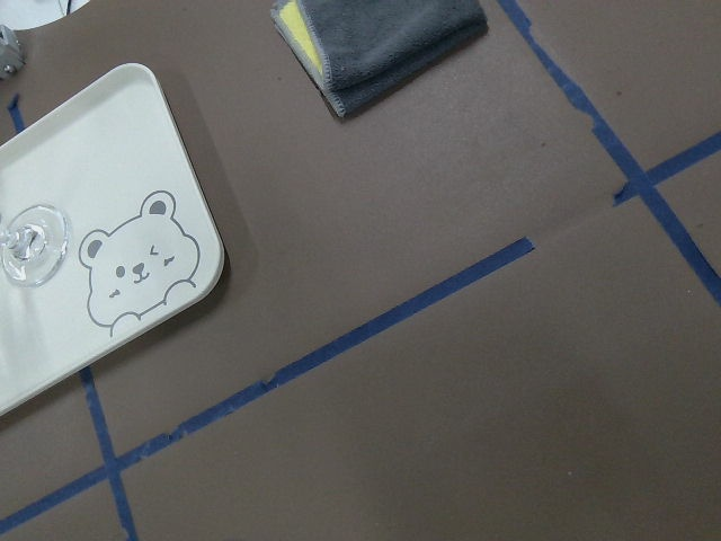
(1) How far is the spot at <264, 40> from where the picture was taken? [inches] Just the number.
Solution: 16.4
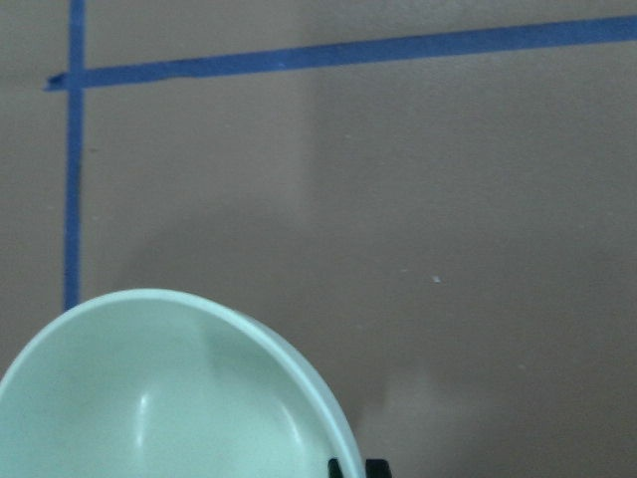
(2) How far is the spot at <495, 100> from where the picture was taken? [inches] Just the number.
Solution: 7.6
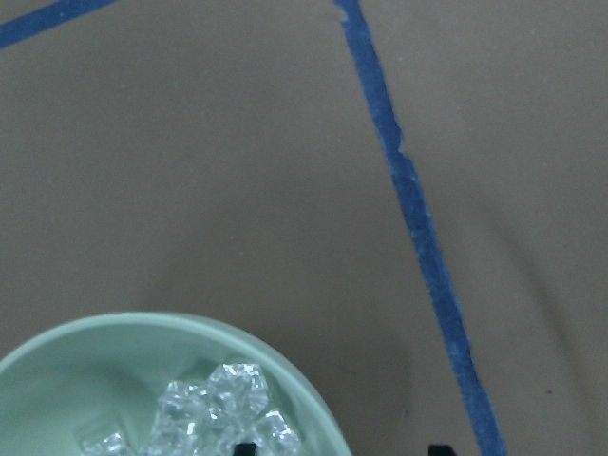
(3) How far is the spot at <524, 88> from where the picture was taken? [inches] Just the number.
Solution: 6.6
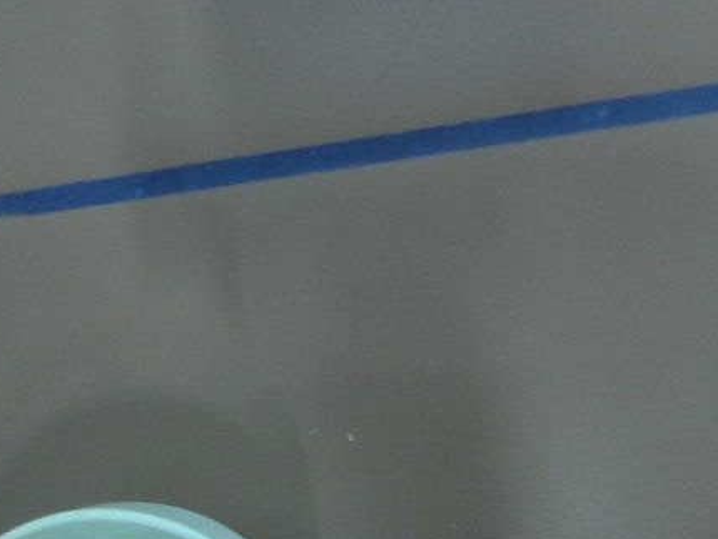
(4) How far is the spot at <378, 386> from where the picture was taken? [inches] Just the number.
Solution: 11.1
